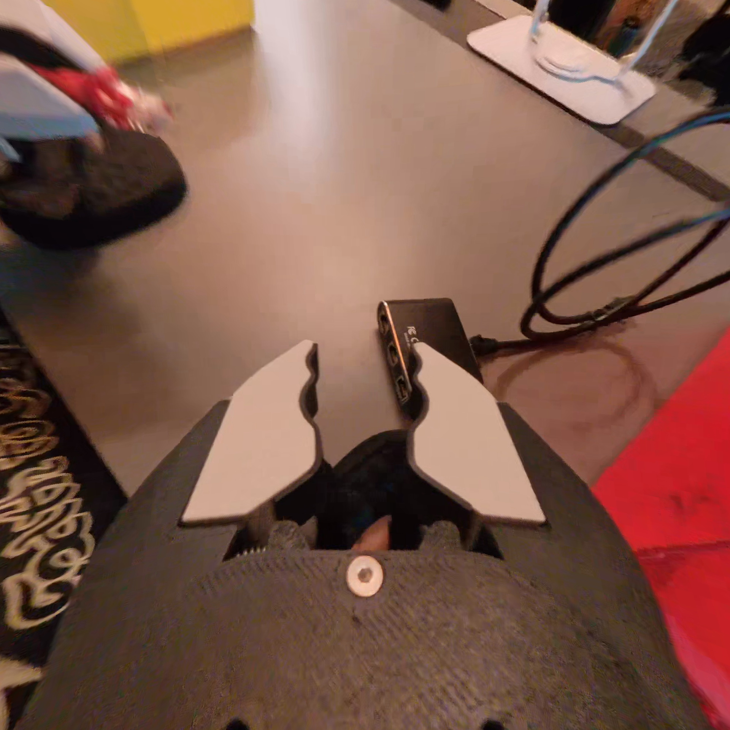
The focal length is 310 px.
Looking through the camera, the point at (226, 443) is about 7.8 cm away.
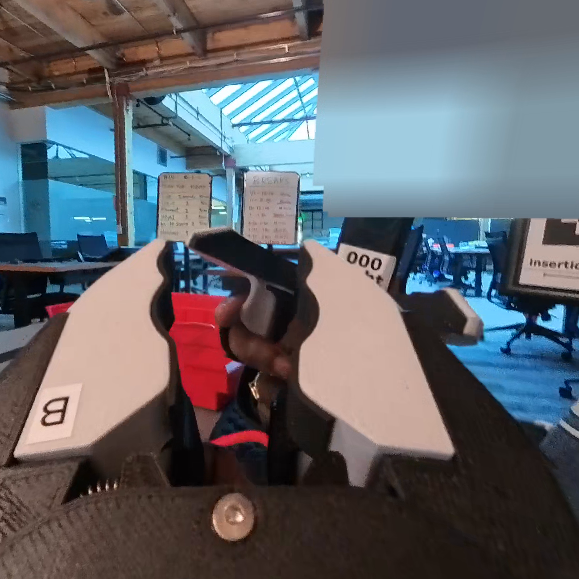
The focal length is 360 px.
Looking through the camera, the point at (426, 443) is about 6.8 cm away.
